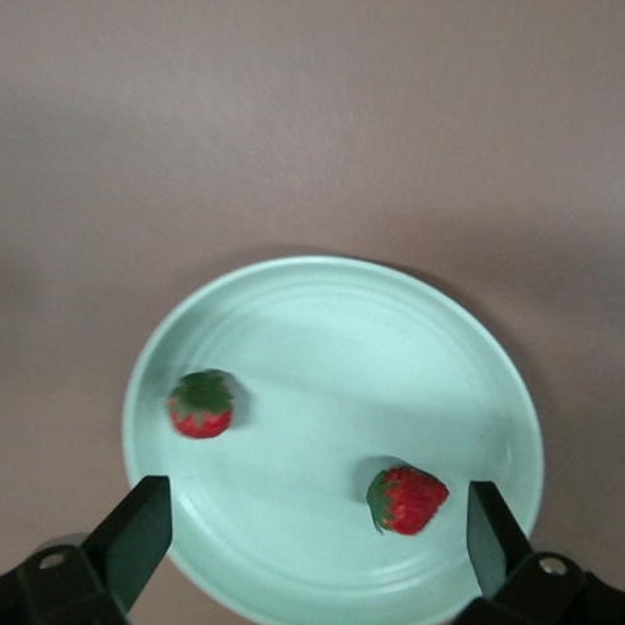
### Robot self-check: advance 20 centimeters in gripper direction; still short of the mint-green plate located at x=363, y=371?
no

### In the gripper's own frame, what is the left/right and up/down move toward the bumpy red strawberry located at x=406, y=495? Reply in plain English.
The in-plane displacement from the gripper axis to the bumpy red strawberry located at x=406, y=495 amounts to 3.7 centimeters to the right and 3.2 centimeters down.

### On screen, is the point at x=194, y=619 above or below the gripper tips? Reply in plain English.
The point at x=194, y=619 appears below the gripper tips in the photo.

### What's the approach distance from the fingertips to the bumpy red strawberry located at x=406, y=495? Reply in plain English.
Approximately 8.1 centimeters.

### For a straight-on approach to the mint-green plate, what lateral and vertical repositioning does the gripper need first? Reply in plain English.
You'd go 1.6 centimeters to the right and 2.7 centimeters up.

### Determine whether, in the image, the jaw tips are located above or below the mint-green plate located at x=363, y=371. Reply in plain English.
In the image, the jaw tips are below the mint-green plate located at x=363, y=371.

